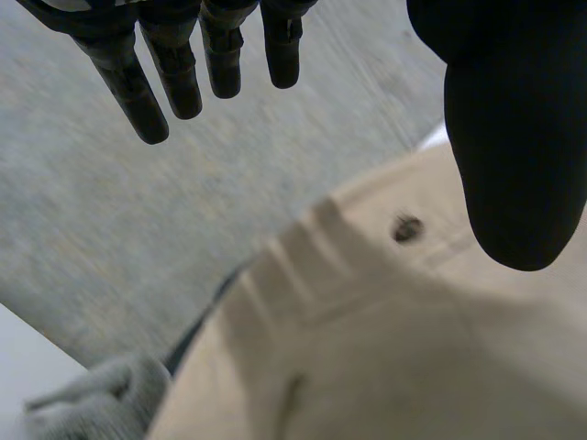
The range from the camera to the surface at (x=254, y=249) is 53.8 centimeters.
